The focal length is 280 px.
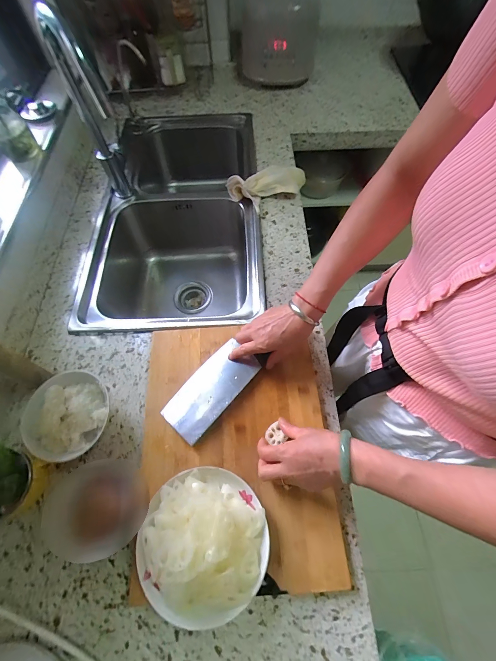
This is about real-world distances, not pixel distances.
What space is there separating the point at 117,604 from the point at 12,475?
23.2cm

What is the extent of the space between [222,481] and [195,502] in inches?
2.05

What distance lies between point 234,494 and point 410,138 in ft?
1.611

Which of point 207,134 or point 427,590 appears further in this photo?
point 427,590

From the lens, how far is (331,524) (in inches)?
15.76

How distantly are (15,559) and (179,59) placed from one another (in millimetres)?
1251

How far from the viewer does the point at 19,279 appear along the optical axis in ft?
1.820

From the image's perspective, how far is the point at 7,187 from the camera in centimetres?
68.0

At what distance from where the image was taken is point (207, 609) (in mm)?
339

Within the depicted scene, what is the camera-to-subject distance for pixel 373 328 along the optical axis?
41.5 cm

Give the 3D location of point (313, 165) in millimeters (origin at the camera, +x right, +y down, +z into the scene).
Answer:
(254, -637, 1086)

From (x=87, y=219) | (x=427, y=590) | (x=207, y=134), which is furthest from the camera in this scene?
(x=427, y=590)

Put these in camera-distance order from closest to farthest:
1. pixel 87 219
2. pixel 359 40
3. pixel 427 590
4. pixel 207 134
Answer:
1. pixel 87 219
2. pixel 207 134
3. pixel 427 590
4. pixel 359 40

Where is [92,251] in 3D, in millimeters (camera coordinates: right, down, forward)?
(-367, -186, 666)

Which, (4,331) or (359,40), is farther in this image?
(359,40)

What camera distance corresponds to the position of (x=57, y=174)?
2.187 feet

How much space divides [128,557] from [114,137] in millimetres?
959

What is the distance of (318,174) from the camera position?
3.592 feet

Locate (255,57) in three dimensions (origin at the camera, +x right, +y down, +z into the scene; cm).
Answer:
(2.3, -84.7, 87.5)

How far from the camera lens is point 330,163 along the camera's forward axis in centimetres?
108.6

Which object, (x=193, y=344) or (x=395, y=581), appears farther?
(x=395, y=581)

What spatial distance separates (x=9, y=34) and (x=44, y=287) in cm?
71.6

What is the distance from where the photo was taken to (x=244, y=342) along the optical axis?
0.472 m
